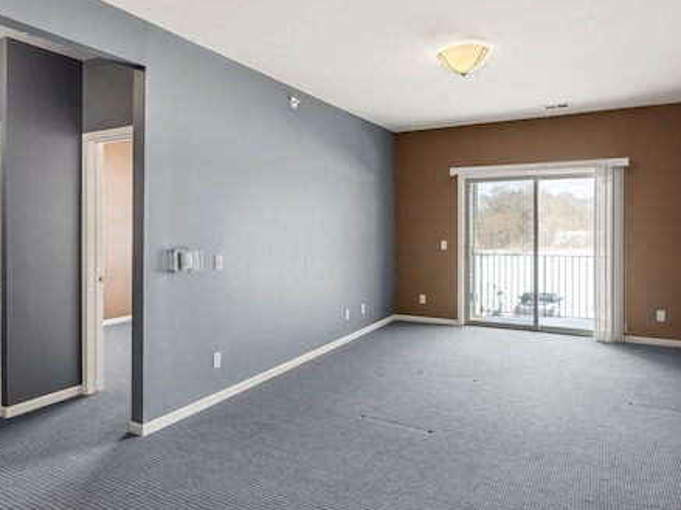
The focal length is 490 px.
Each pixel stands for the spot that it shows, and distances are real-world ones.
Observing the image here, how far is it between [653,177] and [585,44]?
259cm

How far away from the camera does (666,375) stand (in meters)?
4.22

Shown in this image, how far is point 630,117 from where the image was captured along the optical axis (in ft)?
17.4

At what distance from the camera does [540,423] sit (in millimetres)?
3324

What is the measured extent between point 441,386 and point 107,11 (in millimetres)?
3610

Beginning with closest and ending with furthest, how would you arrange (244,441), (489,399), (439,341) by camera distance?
(244,441), (489,399), (439,341)

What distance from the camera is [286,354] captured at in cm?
469

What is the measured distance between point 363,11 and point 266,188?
1849 mm

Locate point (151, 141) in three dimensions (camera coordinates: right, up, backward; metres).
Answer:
(-1.24, 0.76, -3.29)

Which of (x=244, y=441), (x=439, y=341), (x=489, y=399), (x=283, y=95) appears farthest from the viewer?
(x=439, y=341)

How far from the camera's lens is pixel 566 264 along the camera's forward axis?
19.4 ft

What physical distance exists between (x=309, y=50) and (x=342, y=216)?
2230 mm

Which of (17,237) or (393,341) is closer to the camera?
(17,237)

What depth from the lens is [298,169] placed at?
4.80m

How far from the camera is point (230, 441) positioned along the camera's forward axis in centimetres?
320

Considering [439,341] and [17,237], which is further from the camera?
[439,341]

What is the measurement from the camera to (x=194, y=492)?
2.63 m

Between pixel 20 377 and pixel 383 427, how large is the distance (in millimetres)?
2681

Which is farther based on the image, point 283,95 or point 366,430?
point 283,95

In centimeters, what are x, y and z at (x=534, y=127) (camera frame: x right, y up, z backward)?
(241, 158, -582)

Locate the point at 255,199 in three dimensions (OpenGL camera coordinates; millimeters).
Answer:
(-721, 486, -4227)

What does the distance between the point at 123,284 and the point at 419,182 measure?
173 inches

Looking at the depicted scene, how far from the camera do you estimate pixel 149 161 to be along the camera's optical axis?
10.8ft
